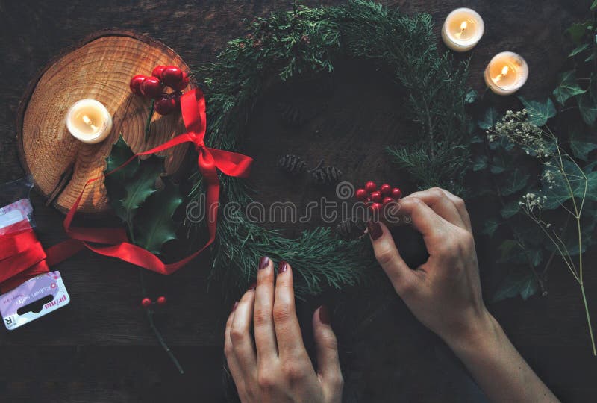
[INFO] width (the round wood slice board at (104, 86)): 172 mm
[INFO] object width the white pillar candle at (89, 121): 41 mm
[INFO] the white pillar candle at (89, 121) depth (from camera): 423 mm
